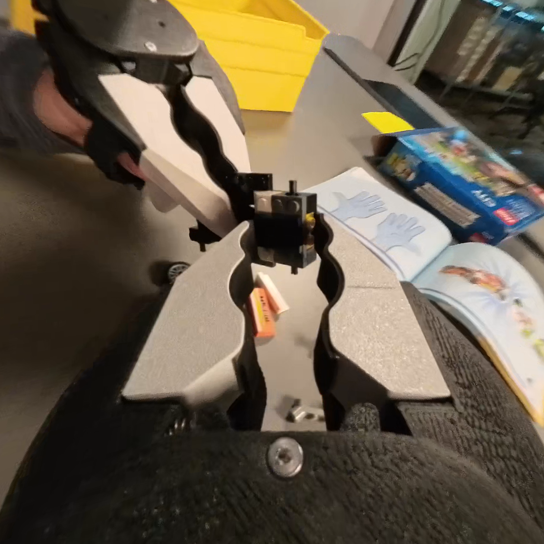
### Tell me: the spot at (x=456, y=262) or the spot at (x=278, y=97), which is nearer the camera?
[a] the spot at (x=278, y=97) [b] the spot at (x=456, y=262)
b

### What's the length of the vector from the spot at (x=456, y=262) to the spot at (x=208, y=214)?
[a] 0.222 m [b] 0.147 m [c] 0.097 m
a

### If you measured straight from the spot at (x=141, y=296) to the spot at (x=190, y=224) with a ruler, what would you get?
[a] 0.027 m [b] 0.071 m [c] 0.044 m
b

